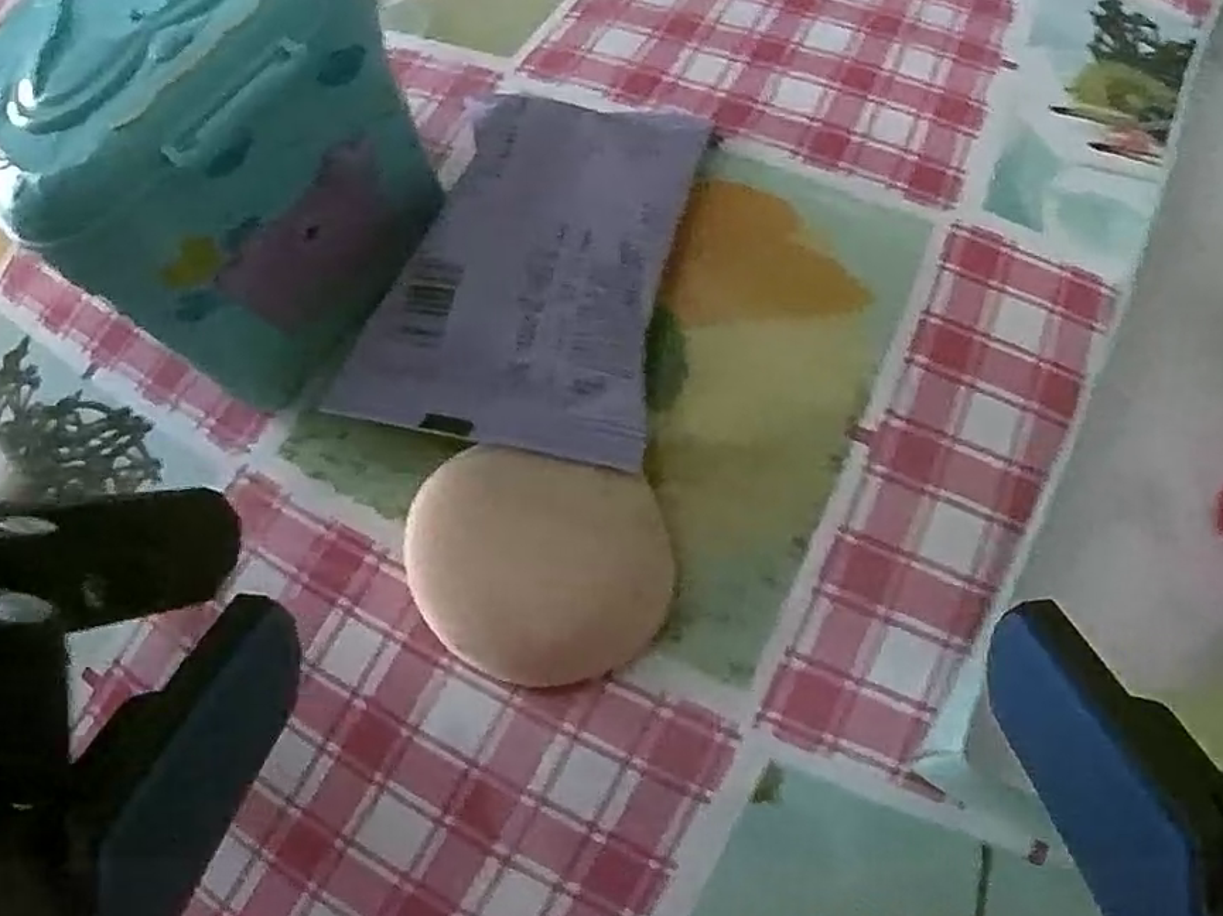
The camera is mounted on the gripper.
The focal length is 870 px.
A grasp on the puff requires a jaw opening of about 52 mm.
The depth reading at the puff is 152 mm.
